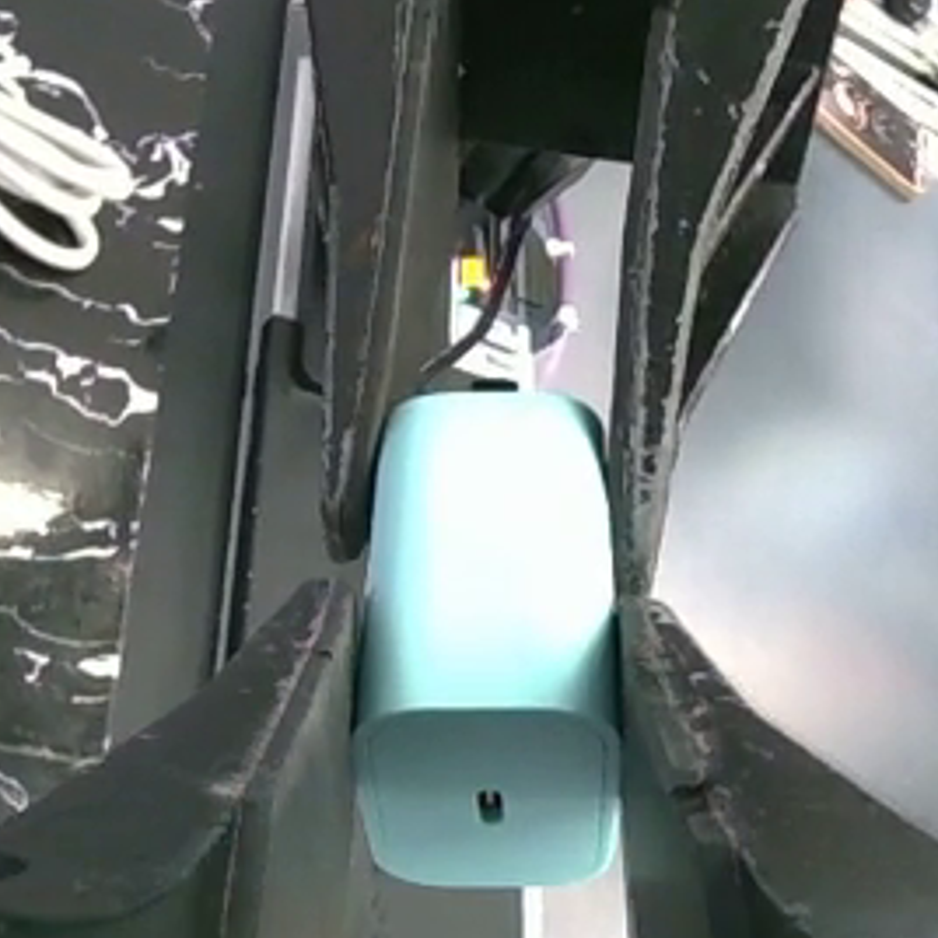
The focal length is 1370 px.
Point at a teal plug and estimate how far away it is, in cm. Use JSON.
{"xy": [484, 680], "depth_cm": 12.7}
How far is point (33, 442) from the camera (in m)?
0.476
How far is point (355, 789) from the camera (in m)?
0.129
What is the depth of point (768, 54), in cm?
14.9
